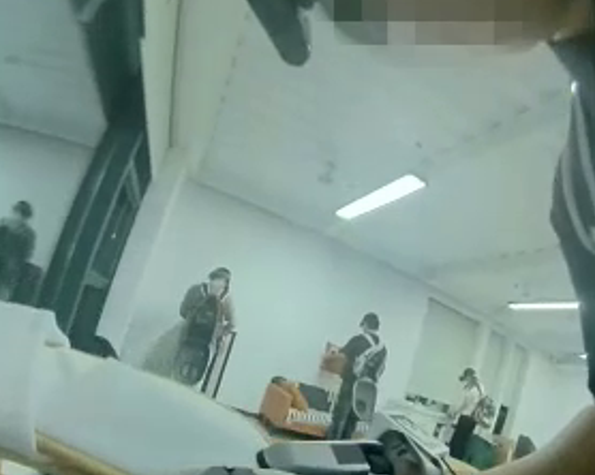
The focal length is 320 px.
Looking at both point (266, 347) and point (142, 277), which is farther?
point (266, 347)

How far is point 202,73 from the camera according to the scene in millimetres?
2245

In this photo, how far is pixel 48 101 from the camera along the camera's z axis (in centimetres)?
319.6

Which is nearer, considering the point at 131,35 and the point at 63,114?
the point at 131,35

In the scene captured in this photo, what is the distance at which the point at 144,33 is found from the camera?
126.6cm

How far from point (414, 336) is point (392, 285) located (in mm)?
918

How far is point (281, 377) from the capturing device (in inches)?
158.31

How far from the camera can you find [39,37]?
2.28m

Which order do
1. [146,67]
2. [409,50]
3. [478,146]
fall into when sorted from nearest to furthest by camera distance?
[146,67] → [409,50] → [478,146]

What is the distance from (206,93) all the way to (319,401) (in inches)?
141.62

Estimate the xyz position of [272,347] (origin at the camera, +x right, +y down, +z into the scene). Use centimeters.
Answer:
(-29.2, 143.8, 407.3)

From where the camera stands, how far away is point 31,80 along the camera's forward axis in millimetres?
2834

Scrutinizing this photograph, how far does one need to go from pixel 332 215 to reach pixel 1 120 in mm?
4902

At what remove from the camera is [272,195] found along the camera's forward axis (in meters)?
4.34

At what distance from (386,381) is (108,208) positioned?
4535 millimetres

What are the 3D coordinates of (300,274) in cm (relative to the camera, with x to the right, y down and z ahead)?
(5.2, 50.9, 448.8)

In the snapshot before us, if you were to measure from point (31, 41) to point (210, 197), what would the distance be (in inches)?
107.29

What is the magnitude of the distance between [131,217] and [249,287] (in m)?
1.88

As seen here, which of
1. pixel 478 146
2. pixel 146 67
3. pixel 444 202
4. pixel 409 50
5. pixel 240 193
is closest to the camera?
pixel 146 67

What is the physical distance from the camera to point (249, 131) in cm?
324.2

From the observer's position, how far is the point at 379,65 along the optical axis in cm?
221.6

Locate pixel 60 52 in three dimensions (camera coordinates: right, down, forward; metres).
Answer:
(-2.085, -1.914, 2.479)
